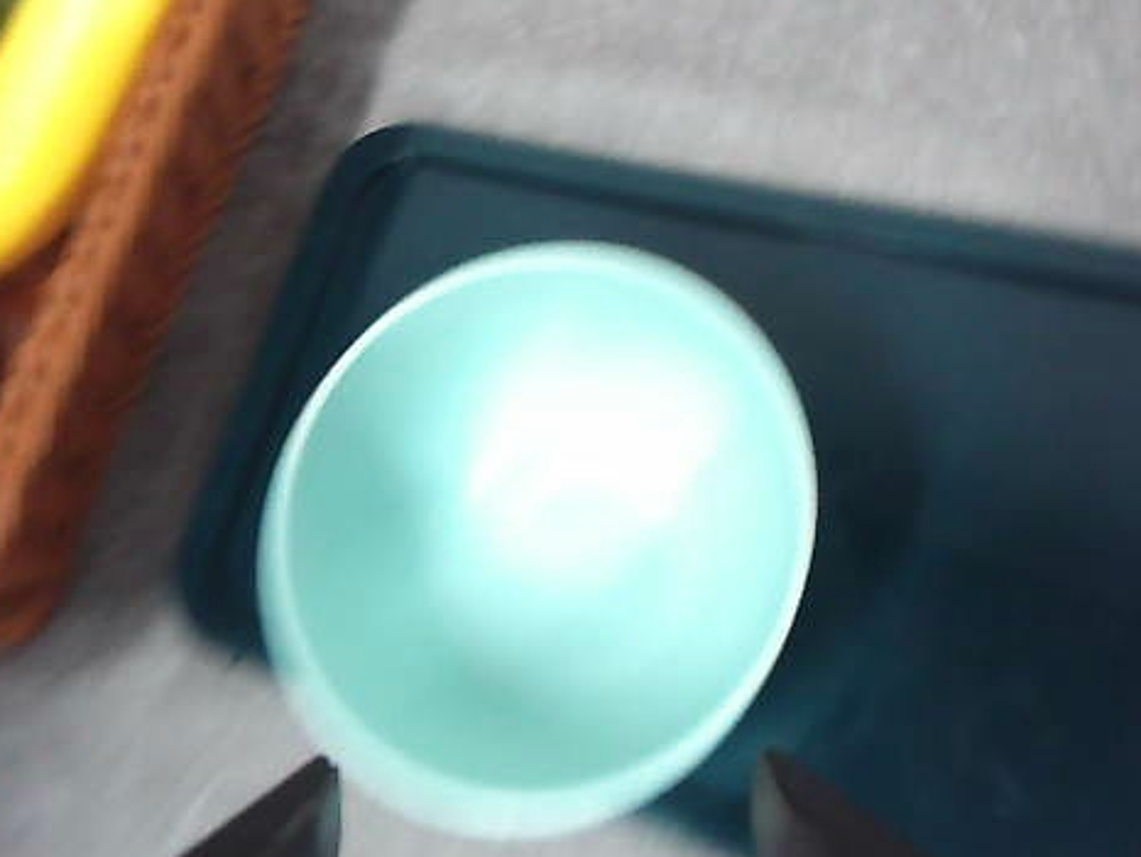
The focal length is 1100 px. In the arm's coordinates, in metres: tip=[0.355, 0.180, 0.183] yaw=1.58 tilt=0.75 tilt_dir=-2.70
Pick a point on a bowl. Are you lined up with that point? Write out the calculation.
Bowl: pixel (537, 532)
Where the gripper would land if lowered straight down: (773, 835)
Offset right in the picture ≈ -0.055 m
Offset up in the picture ≈ 0.075 m
Picture right, in the arm's axes = (cos(yaw), sin(yaw)) = (cos(1.58), sin(1.58)) = (-0.009, 1.000)
Picture up, in the arm's axes = (-sin(yaw), cos(yaw)) = (-1.000, -0.009)
Move = offset right * picture right + offset up * picture up = -0.055 * (-0.009, 1.000) + 0.075 * (-1.000, -0.009) = (-0.075, -0.056) m
Goal = tip + move = (0.355, 0.180) + (-0.075, -0.056) = (0.280, 0.124) m
Length of the move = sqrt((-0.075)^2 + (-0.056)^2) = 0.094 m
Lined up (within 0.02 m)? 0.094 >= 0.02, so no
